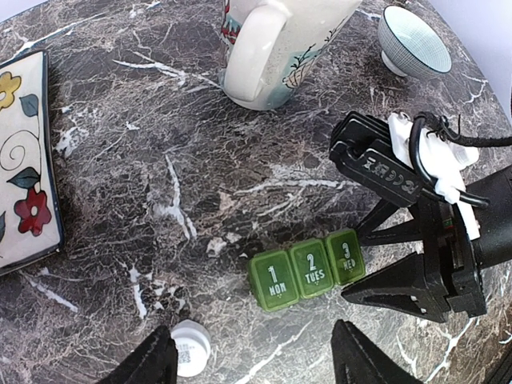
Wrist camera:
wrist image vertical delta from the gripper's centerline to the mug (mm):
up: 89
the flower-patterned square plate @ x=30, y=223 sideways correction (mm):
left: 174
the mug horizontal offset from tool tip (mm):
right: 1
the flower-patterned square plate forward separation from the jaw tips along the gripper's pointing direction (mm):
79
